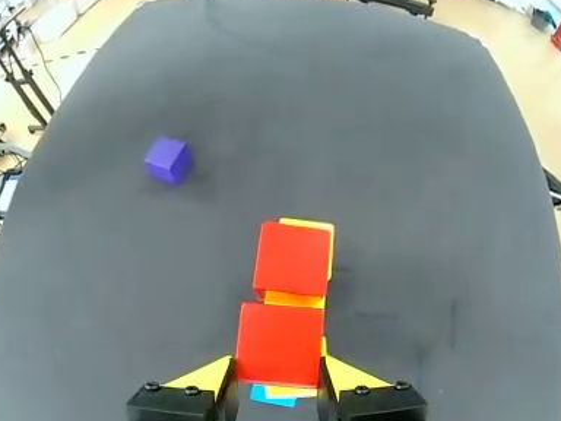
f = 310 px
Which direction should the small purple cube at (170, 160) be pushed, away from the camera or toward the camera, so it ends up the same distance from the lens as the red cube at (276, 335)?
toward the camera

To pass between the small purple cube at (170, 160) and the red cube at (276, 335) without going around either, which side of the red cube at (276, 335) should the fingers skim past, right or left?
left

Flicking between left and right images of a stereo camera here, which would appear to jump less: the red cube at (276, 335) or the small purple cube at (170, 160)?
the small purple cube

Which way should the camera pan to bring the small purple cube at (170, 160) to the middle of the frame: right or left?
left

